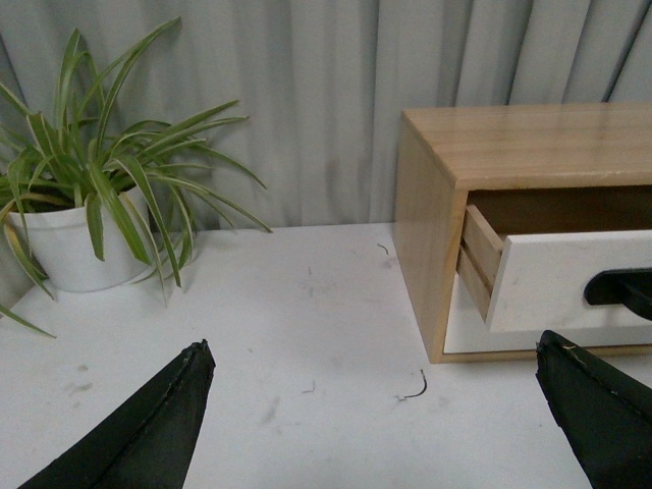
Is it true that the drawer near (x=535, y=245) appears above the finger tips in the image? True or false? true
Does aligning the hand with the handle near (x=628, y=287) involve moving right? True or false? true
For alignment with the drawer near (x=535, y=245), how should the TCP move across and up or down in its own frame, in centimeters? right by 12.6 centimeters / down by 5.7 centimeters
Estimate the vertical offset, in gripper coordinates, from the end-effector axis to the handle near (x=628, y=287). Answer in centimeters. down by 8.6 centimeters
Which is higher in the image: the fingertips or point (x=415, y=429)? the fingertips
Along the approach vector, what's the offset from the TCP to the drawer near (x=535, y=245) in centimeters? 14.9 centimeters
